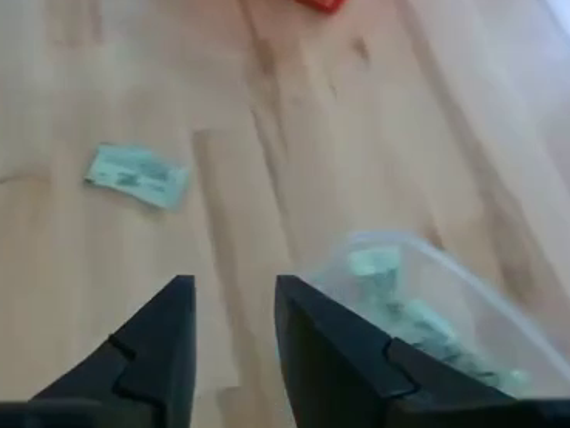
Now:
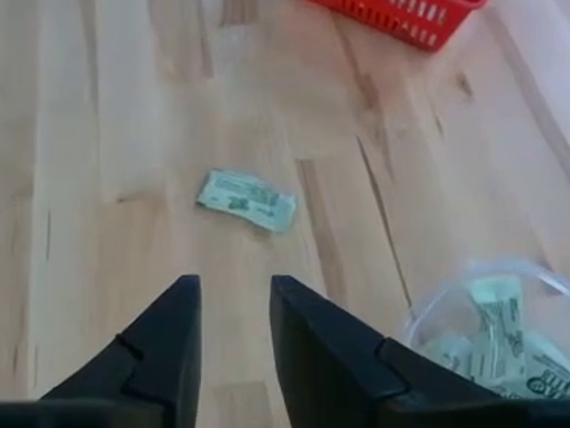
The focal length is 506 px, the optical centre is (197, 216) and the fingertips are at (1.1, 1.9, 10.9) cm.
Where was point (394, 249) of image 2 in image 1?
[286, 225]
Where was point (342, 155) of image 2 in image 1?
[236, 127]
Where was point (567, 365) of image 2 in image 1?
[446, 331]
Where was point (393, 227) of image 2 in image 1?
[285, 201]
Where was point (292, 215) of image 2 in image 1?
[183, 189]
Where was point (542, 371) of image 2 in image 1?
[422, 337]
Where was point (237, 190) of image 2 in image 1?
[126, 165]
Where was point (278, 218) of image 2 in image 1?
[168, 193]
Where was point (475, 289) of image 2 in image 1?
[355, 262]
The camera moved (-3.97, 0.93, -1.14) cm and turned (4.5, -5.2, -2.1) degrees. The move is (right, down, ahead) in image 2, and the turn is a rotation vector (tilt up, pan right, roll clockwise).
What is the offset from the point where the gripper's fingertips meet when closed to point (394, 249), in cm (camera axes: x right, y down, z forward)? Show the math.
Match in image 1: (286, 225)
Lens distortion: small
Without the rotation = (286, 225) rotated by (-4.5, 5.2, 2.1) degrees = (334, 270)
Disparity in x = 334 - 394 = -60 px
Pixels from centre = 334 - 197 = 137 px
Depth = (focal length * move right - pixels from centre * move ahead) / disparity = (506 * (-3.97) - 137 * (-1.14)) / (-60) = (-2008.82 - (-156.18)) / (-60) = -1852.64 / (-60) = 30.9 cm
Right of the camera = (x - centre x) * depth / focal length = (394 - 197) * 30.9 / 506 = 12.0 cm
Down from the camera = (y - centre y) * depth / focal length = (249 - 216) * 30.9 / 506 = 2.0 cm
Offset = (right, down, depth) - fingertips = (12.0, 2.0, 30.9) - (1.1, 1.9, 10.9) = (10.9, 0.1, 20.0) cm
Between the fingers? no
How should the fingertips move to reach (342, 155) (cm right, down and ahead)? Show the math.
Match in image 1: (236, 127)
Lens distortion: small
Without the rotation = (236, 127) rotated by (-4.5, 5.2, 2.1) degrees = (285, 169)
Disparity in x = 285 - 342 = -57 px
Pixels from centre = 285 - 197 = 88 px
Depth = (focal length * move right - pixels from centre * move ahead) / disparity = (506 * (-3.97) - 88 * (-1.14)) / (-57) = (-2008.82 - (-100.32)) / (-57) = -1908.5 / (-57) = 33.5 cm
Right of the camera = (x - centre x) * depth / focal length = (342 - 197) * 33.5 / 506 = 9.6 cm
Down from the camera = (y - centre y) * depth / focal length = (155 - 216) * 33.5 / 506 = -4.0 cm
Offset = (right, down, depth) - fingertips = (9.6, -4.0, 33.5) - (1.1, 1.9, 10.9) = (8.5, -5.9, 22.6) cm
Between the fingers? no
